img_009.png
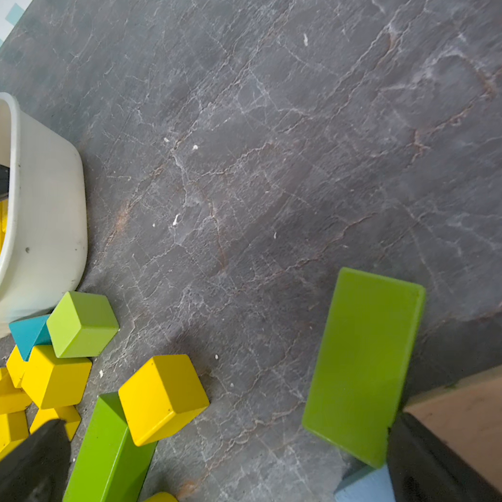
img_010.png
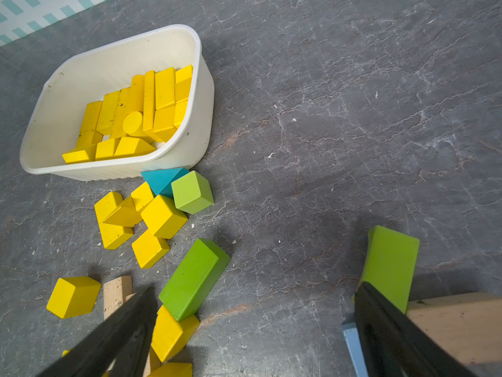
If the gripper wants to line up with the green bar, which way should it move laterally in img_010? right
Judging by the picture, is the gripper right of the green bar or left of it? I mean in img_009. right
